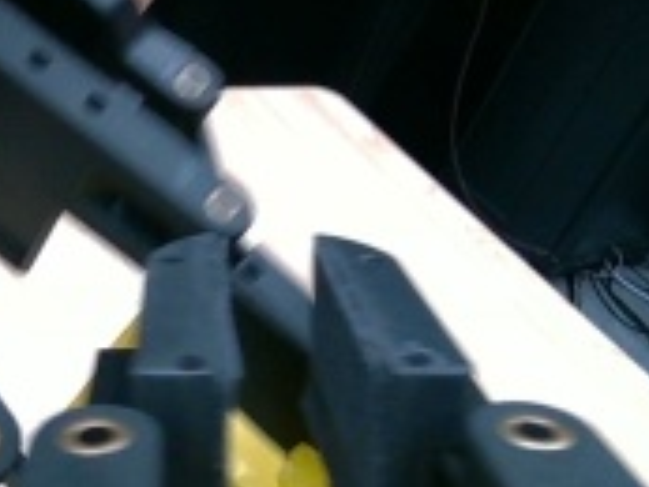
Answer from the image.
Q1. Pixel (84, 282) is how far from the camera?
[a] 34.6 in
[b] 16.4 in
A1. b

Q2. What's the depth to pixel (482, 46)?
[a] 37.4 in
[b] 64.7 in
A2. b

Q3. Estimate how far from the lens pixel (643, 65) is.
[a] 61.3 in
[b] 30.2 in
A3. a

